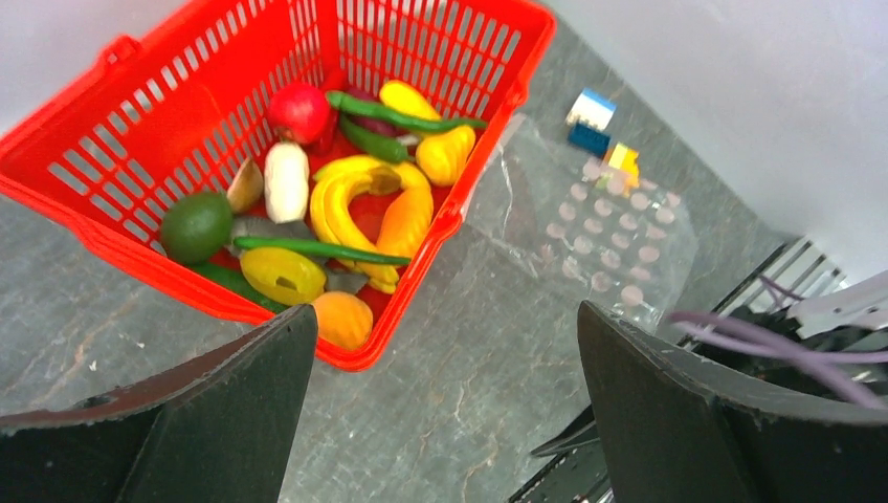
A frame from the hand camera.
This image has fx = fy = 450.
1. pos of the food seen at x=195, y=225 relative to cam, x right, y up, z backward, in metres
(-0.270, 0.029, -0.475)
